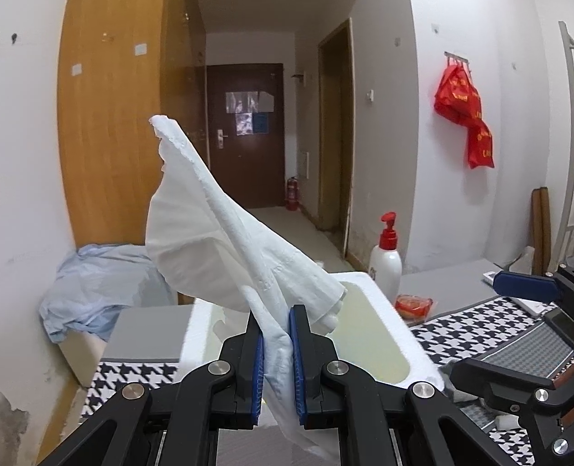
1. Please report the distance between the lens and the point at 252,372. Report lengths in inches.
3.0 in
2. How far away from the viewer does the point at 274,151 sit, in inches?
148.3 in
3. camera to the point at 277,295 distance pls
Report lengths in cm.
11.0 cm
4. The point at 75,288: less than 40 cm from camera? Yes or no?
no
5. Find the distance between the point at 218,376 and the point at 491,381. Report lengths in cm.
11.4 cm
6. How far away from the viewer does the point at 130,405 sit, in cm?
5.5 cm
